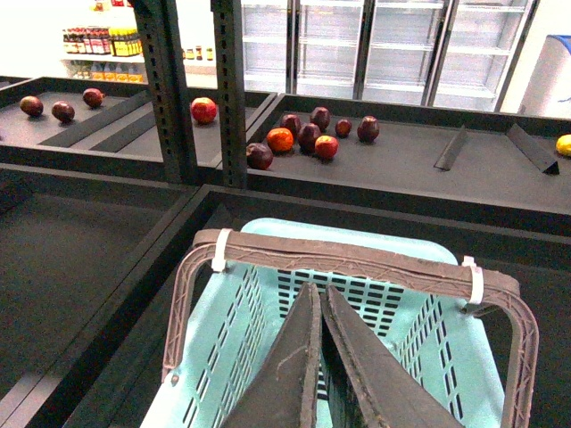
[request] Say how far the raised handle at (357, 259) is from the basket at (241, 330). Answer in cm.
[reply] 23.7
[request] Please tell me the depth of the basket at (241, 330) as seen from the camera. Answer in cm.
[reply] 45.7
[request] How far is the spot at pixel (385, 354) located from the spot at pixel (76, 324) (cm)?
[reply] 55.4
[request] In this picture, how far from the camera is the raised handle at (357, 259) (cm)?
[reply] 28.1
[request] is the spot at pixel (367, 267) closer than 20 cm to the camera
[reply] No.
